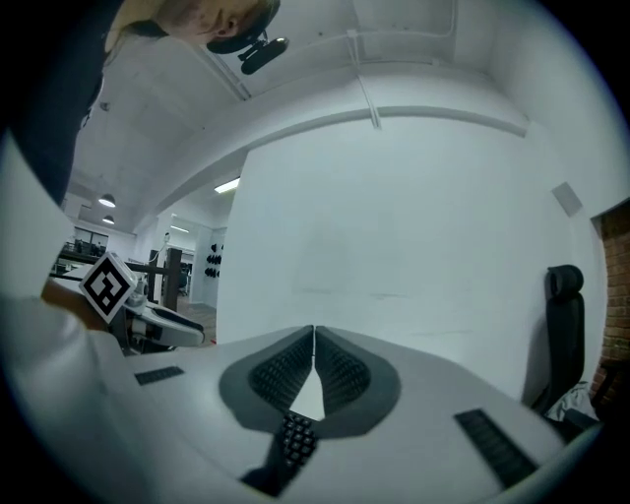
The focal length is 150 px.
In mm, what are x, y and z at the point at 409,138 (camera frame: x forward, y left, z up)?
(633, -526, 633)

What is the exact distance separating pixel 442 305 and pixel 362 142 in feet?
2.994

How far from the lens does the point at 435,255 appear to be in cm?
51.2

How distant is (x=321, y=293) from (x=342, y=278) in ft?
0.383

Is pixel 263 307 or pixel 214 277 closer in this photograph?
pixel 263 307

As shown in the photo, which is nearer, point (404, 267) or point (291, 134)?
point (404, 267)

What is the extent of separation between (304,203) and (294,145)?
0.505 meters

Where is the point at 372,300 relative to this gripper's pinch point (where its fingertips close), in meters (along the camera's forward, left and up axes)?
(0.462, -0.236, -0.150)

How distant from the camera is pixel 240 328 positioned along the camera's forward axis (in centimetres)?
76.1

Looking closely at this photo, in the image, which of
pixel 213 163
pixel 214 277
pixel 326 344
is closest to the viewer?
pixel 326 344

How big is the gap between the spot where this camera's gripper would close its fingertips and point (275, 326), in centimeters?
69.9

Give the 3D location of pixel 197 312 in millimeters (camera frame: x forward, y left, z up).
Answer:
(2863, 2863, -1486)

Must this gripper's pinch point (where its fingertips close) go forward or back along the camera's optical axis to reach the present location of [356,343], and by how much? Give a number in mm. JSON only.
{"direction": "back", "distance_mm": 25}

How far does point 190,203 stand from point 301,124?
4193 mm

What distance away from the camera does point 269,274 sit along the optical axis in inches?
29.95

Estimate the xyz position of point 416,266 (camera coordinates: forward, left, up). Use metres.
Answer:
(0.532, -0.406, -0.062)

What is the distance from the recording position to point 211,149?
4.391ft

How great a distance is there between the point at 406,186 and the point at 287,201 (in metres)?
0.617

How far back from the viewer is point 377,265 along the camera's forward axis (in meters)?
0.590

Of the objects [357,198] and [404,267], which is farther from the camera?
[357,198]

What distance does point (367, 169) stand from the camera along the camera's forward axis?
68.2 centimetres

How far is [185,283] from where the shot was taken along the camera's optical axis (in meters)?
3.843

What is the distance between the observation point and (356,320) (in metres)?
0.572

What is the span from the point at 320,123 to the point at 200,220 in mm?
4346

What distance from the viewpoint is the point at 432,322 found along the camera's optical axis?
18.27 inches

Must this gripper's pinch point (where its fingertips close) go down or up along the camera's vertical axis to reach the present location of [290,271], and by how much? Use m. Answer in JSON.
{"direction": "down", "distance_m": 0.047}

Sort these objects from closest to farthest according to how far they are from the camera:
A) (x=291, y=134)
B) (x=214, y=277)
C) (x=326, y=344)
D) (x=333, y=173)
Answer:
(x=326, y=344) < (x=333, y=173) < (x=291, y=134) < (x=214, y=277)
